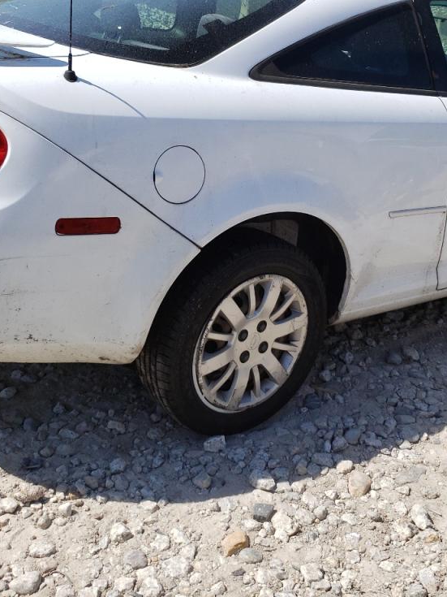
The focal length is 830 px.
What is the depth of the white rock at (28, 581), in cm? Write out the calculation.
Endpoints: (11, 590), (40, 573)
True size ≈ 9.2 cm
Size in pixels = √((40 − 11)² + (590 − 573)²) = 34 px
Distance from the camera = focal length × true size / size in pixels = 830 × 9.2 / 34 = 224.6 cm
